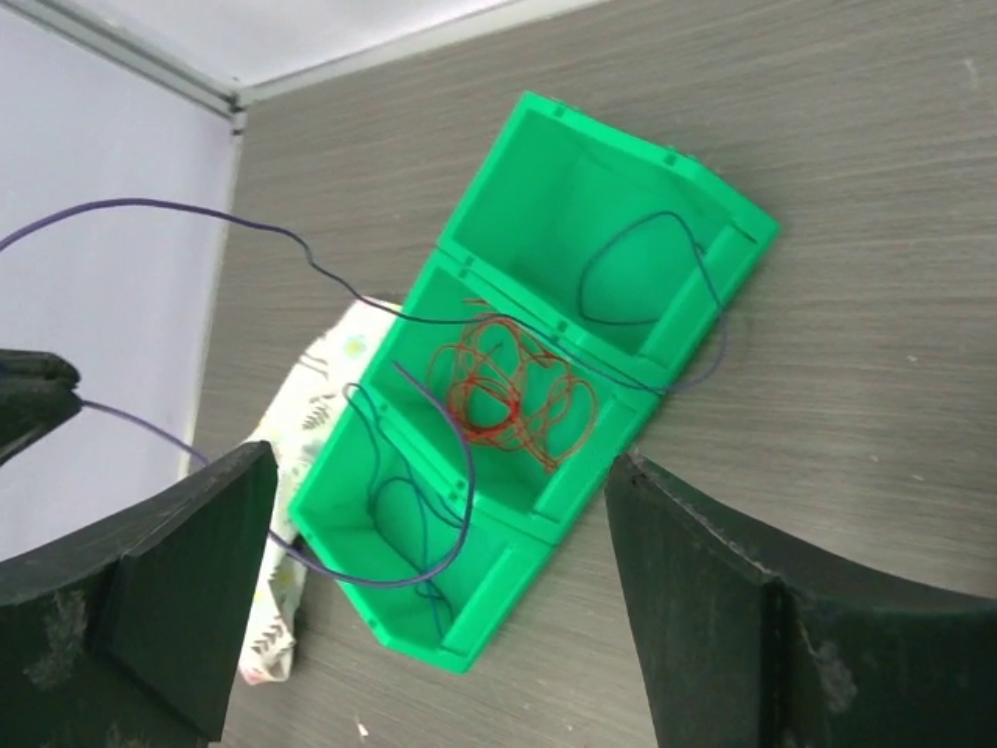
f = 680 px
- In which direction and by how much should the end effector translate sideways to align with the green compartment tray at (567, 253)? Roughly is fine.
- 4 inches right to line up with the green compartment tray at (567, 253).
- Project the fingertip-to-green compartment tray at (567, 253) vector onto the approach axis: how long is it? Roughly is fine.
- About 12 inches.
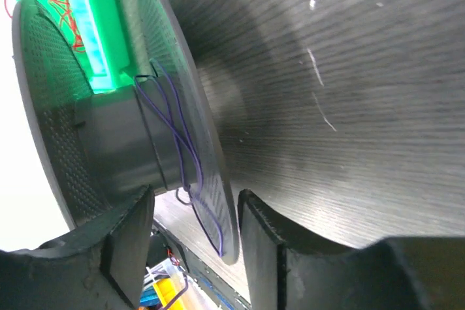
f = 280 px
- In which direction and by how much should the end effector translate sideways to align with the wide black plastic spool? Roughly is fine.
- 2 inches left to line up with the wide black plastic spool.
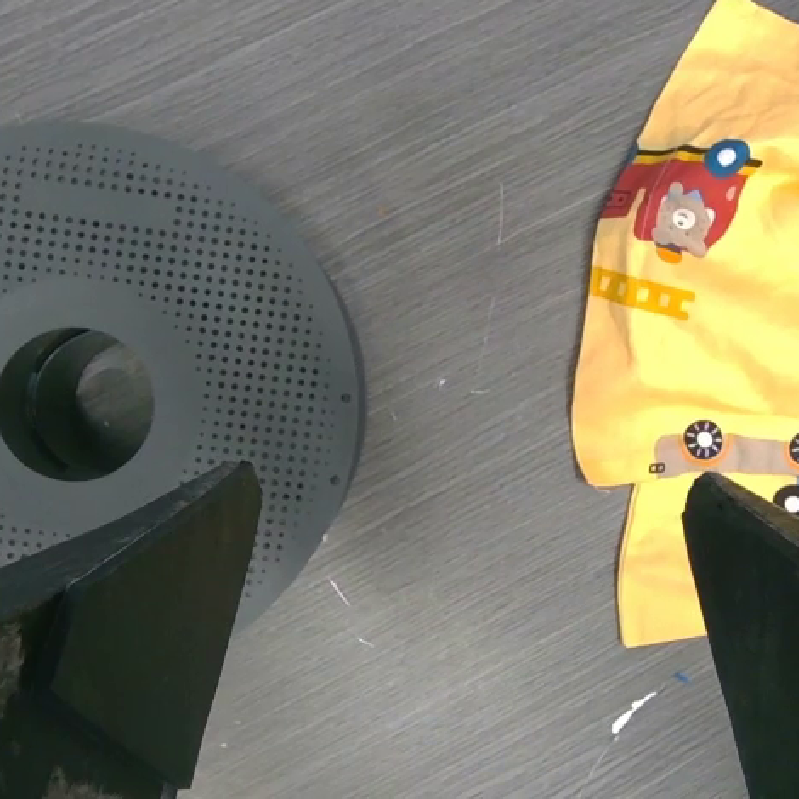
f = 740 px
- In which direction and by how much should the end effector translate sideways to align with the black perforated two-flanged spool? Roughly is fine.
- 6 inches left to line up with the black perforated two-flanged spool.
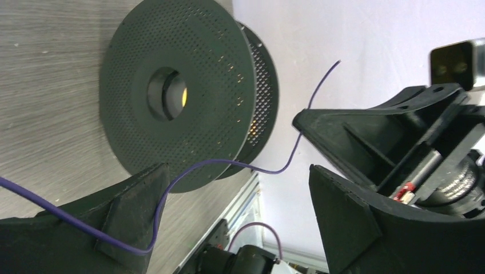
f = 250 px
- In which direction and by how much should the end effector translate sideways to align with the black two-flanged spool at (189, 82)? Roughly is fine.
- 2 inches left to line up with the black two-flanged spool at (189, 82).
